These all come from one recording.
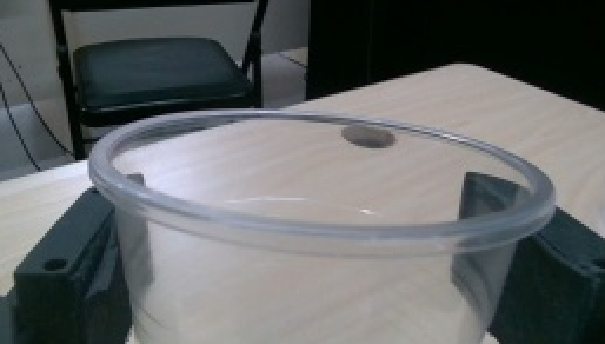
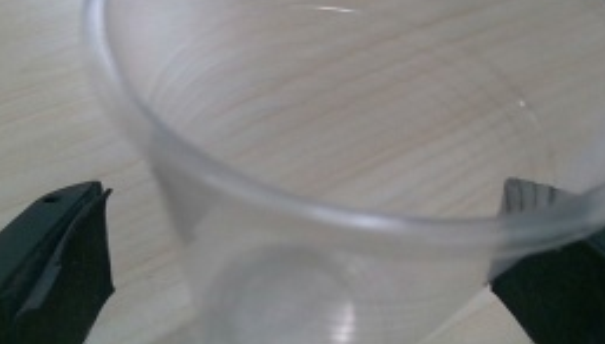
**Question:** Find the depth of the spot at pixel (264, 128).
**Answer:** 180mm

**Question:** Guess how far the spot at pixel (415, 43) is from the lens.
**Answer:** 225mm

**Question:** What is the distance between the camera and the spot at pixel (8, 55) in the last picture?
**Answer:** 186mm

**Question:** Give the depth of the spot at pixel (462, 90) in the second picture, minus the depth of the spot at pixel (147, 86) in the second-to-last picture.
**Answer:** -847mm

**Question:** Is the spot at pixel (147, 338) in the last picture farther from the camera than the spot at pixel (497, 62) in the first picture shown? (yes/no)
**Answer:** no

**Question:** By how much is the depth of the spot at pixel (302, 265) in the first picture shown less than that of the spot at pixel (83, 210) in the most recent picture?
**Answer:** 23mm

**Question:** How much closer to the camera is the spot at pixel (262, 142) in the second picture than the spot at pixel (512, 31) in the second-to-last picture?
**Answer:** 948mm

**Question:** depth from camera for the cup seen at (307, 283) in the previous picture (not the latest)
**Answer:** 59mm

